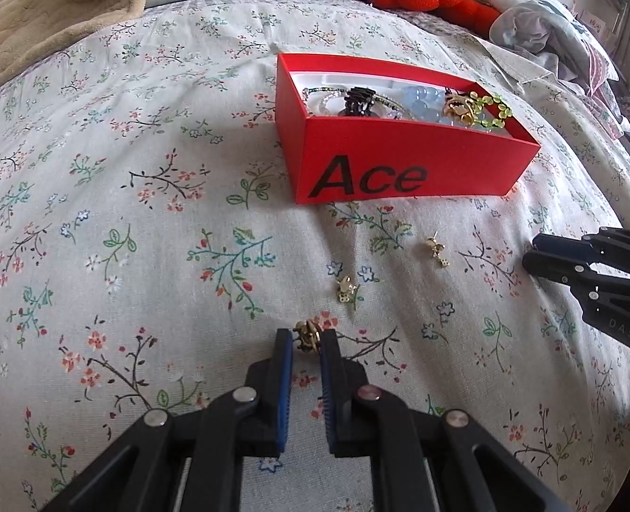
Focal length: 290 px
What's the distance between the point at [154, 384] and the floral bedspread at [129, 252]?

0.074 meters.

Work out how far the point at [389, 81] is from the small gold earring at [308, 335].

0.187 meters.

Work out how much farther the point at [281, 173] lies from the camera than the point at [210, 362] does.

0.063 meters.

